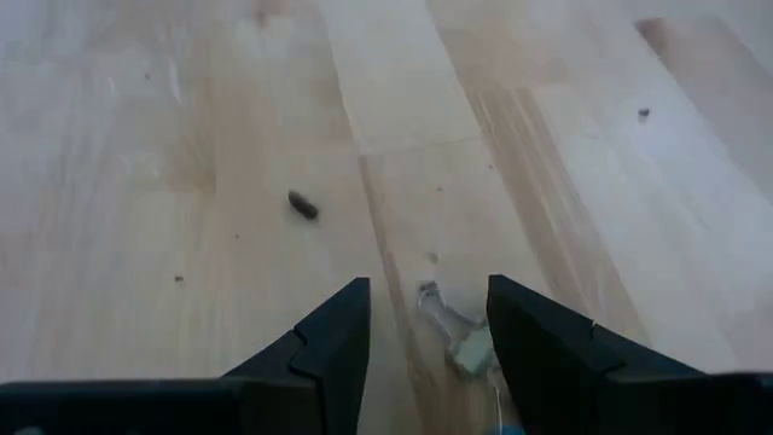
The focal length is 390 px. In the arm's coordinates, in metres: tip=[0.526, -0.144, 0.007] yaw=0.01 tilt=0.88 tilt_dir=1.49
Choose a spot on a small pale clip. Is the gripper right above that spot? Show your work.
Small pale clip: pixel (457, 335)
Where the gripper would land: (424, 292)
Gap right in the picture: about 0.008 m
Gap up in the picture: about -0.012 m
Picture right, in the arm's axes = (cos(yaw), sin(yaw)) = (cos(0.01), sin(0.01)) = (1.000, 0.010)
Picture up, in the arm's axes = (-sin(yaw), cos(yaw)) = (-0.010, 1.000)
Move = gap right * picture right + gap up * picture up = 0.008 * (1.000, 0.010) + (-0.012) * (-0.010, 1.000) = (0.008, -0.012) m
New position = tip + move = (0.526, -0.144) + (0.008, -0.012) = (0.534, -0.156) m
Length of the move = sqrt(0.008^2 + (-0.012)^2) = 0.014 m
Lined up (within 0.02 m)? 0.014 < 0.02, so yes
